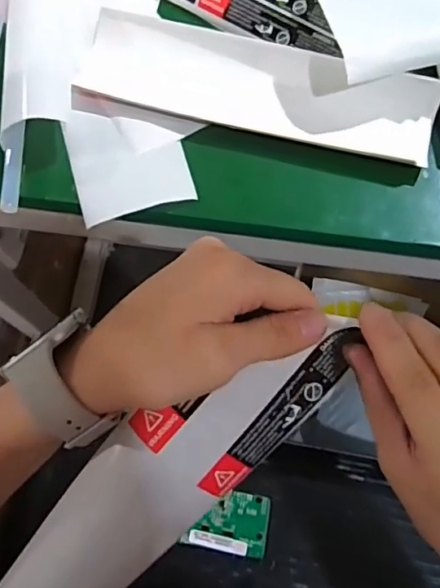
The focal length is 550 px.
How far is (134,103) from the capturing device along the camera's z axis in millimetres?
388

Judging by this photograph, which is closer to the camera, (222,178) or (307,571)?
(222,178)

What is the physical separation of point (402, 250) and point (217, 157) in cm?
14.1

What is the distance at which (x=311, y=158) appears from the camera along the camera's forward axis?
377 millimetres

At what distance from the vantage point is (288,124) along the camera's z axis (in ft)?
1.246

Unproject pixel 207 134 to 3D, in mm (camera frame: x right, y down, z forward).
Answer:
(-9, -112, 380)

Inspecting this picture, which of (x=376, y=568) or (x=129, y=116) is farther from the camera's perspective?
(x=376, y=568)

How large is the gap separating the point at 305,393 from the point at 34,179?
0.232 meters

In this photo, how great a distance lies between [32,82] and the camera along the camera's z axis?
1.202ft

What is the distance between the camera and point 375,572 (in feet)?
1.534

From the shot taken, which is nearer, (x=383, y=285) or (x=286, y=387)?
(x=286, y=387)

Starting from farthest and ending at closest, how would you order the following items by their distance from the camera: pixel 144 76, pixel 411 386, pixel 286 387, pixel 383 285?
pixel 383 285 → pixel 144 76 → pixel 286 387 → pixel 411 386

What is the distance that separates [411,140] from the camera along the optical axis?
37.4cm

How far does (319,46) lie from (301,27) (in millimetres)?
20

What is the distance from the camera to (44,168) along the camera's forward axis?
1.221ft

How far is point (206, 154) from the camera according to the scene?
0.374 metres

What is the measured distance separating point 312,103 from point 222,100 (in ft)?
0.211

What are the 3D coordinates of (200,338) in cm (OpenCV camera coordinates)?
(-0.8, 1.8, 22.8)

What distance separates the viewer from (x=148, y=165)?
0.371 meters

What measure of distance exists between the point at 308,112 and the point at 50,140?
182 millimetres

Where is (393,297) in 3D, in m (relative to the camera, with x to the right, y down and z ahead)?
(0.342, 0.005, 1.080)

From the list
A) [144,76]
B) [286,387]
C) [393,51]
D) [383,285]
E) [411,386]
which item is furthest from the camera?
[383,285]
